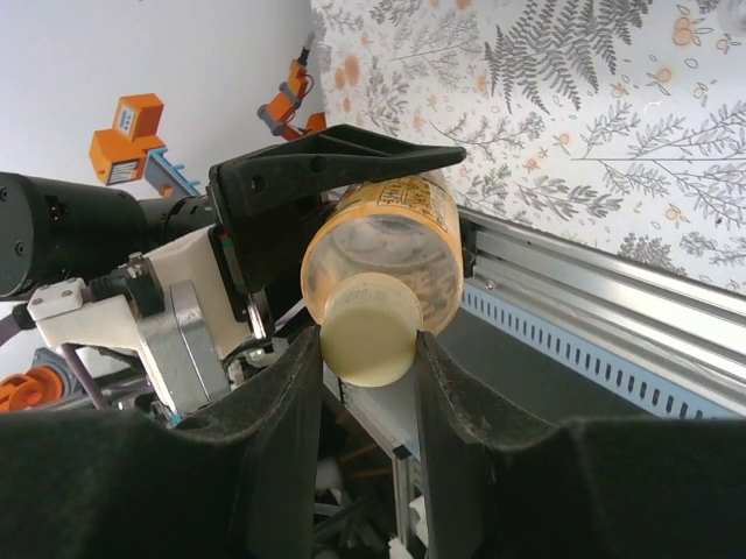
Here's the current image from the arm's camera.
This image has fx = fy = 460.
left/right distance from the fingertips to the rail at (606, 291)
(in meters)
right: 0.204 meters

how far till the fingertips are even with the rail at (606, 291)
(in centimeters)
16.9 centimeters

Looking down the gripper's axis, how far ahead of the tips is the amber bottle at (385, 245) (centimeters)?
4.2 centimeters

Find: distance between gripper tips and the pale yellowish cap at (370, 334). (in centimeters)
0.6 centimeters

